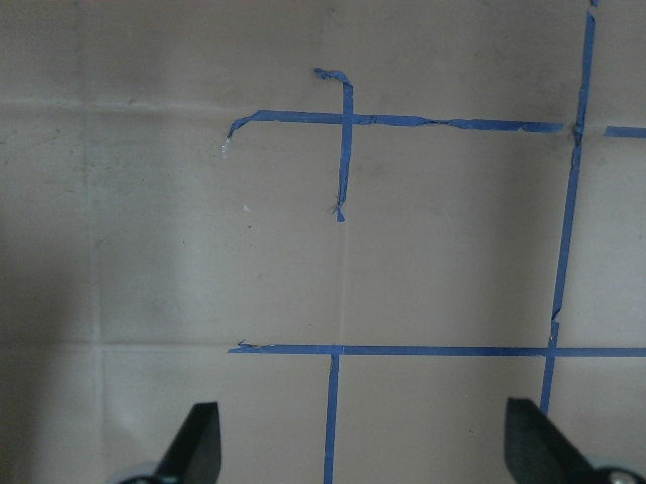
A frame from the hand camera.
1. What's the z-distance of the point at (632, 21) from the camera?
46.4 centimeters
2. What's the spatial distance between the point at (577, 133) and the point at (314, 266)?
30.3 centimeters
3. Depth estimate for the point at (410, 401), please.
52.3 centimeters
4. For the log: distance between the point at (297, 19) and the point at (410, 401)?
41.5 centimeters
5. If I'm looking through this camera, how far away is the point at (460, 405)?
52.8 centimeters
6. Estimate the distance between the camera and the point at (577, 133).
48.1 centimeters
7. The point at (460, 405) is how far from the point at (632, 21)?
43.8 centimeters
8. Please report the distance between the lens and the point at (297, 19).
44.5 centimeters
